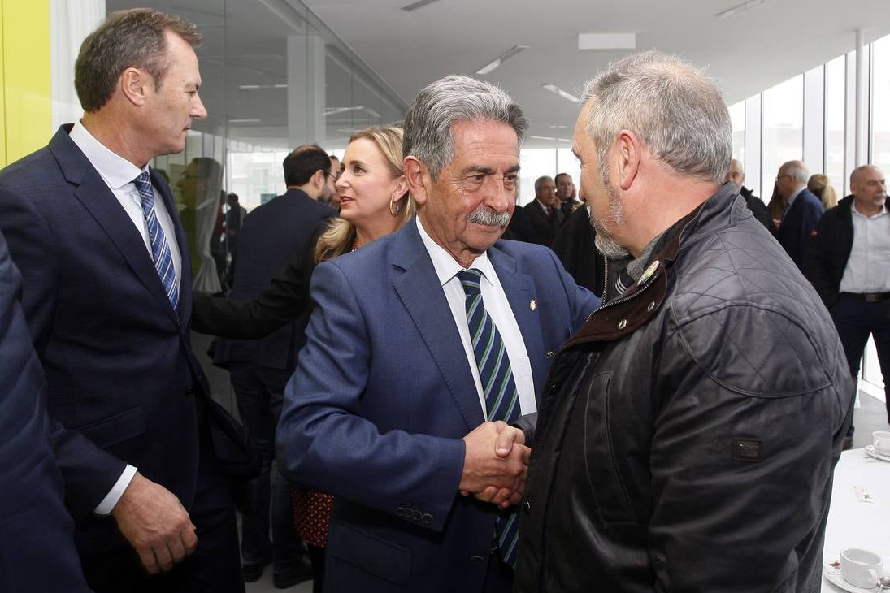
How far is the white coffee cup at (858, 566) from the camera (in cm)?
145.4
